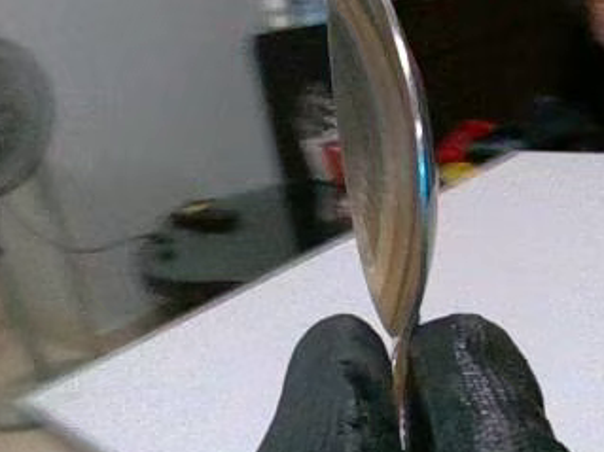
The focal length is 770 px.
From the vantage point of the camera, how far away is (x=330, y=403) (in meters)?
0.070

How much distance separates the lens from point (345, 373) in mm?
74

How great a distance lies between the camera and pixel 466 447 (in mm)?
67

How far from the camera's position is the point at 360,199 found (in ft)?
0.356

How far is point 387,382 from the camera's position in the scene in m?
0.077
